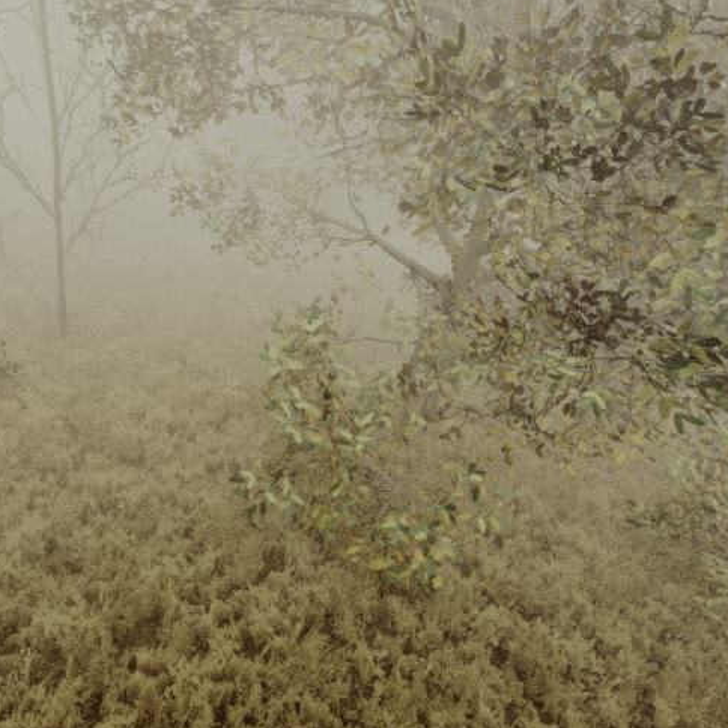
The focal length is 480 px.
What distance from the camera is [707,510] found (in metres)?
6.20

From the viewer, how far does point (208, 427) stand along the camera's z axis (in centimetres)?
876

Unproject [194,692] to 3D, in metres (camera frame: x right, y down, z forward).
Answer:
(-1.66, 3.23, 4.71)

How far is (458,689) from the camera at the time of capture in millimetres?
5454

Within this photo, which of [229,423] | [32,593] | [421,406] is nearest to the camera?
[32,593]

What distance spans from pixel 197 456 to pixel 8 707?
4.07 metres

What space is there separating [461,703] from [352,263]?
715 inches

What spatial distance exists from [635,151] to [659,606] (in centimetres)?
611

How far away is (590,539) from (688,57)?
6.62m

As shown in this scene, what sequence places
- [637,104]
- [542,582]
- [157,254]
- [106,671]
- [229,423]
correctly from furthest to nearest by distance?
[157,254]
[229,423]
[542,582]
[106,671]
[637,104]

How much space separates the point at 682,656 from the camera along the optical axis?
19.5 feet

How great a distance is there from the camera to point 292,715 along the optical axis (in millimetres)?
4738

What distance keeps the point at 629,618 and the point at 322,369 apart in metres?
5.44

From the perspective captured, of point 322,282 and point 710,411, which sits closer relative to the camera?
point 710,411

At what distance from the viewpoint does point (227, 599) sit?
20.1ft

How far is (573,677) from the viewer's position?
19.7ft

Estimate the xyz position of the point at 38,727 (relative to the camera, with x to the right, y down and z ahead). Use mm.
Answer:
(-2943, 3280, 4306)

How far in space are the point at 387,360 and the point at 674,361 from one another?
9.64m

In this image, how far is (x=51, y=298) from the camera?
1270 centimetres

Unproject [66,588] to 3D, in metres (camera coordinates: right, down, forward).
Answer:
(-3.40, 2.57, 5.46)

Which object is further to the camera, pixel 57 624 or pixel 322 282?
pixel 322 282

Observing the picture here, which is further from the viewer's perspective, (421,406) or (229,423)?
(421,406)

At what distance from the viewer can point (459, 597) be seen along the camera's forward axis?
21.1 ft
